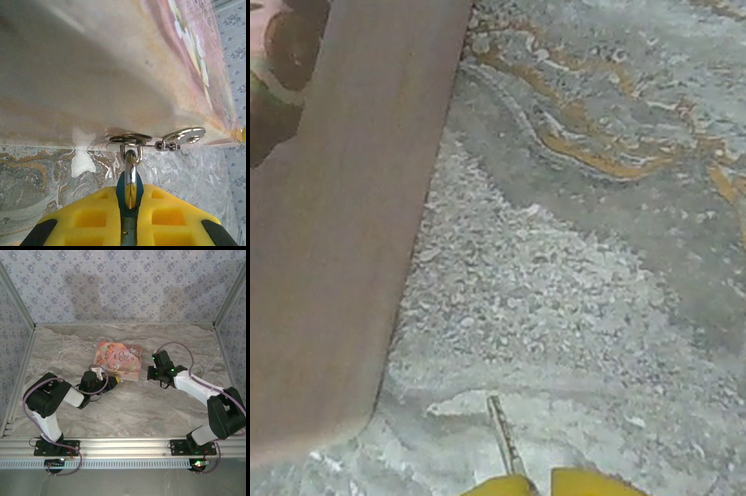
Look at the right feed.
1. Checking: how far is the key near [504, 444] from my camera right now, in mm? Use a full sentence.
In camera coordinates, the key near [504, 444] has a depth of 176mm.
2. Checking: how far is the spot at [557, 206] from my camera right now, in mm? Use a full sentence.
In camera coordinates, the spot at [557, 206] has a depth of 181mm.
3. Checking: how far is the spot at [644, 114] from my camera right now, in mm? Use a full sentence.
In camera coordinates, the spot at [644, 114] has a depth of 180mm.
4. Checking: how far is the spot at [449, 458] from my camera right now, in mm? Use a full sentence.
In camera coordinates, the spot at [449, 458] has a depth of 178mm.
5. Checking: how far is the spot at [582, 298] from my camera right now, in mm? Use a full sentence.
In camera coordinates, the spot at [582, 298] has a depth of 176mm.
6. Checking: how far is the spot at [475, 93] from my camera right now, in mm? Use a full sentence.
In camera coordinates, the spot at [475, 93] has a depth of 191mm.
